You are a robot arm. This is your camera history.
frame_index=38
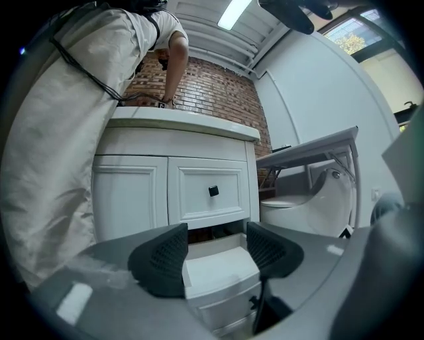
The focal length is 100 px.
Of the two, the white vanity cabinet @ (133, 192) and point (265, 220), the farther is point (265, 220).
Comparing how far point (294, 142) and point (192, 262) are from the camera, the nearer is point (192, 262).
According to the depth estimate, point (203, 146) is 336mm from the camera.
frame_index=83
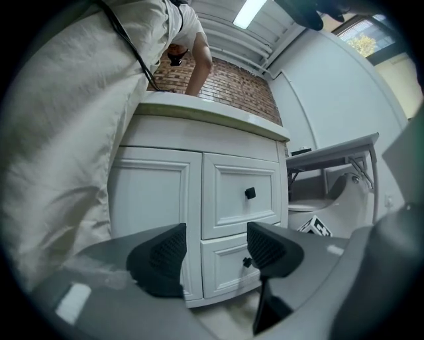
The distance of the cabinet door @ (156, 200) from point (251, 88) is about 1683mm.
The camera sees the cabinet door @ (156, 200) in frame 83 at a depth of 208mm.
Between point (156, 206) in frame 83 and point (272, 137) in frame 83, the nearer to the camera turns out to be point (156, 206) in frame 83.
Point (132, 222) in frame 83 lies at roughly 181mm from the camera.
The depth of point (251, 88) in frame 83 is 1137mm.
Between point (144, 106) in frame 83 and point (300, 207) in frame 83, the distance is 854mm.
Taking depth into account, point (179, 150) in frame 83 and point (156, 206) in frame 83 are 146mm apart.
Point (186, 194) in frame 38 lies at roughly 291mm from the camera.
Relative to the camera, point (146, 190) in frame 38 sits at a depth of 250mm.
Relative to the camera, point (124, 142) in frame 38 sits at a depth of 241mm.
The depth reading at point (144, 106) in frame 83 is 199mm.
